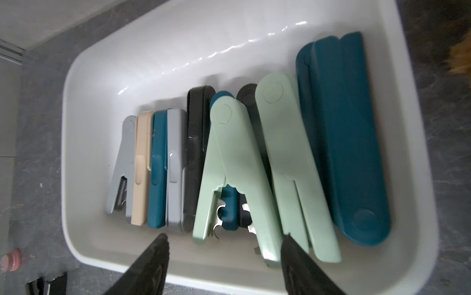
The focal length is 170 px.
**Question:** Please say if the white storage box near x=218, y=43 is on the left or right of the tool.
**Answer:** left

**Question:** how far forward along the tool axis is the white storage box relative to the finger tips
Use cm. Just the number.
**Answer:** 16.4

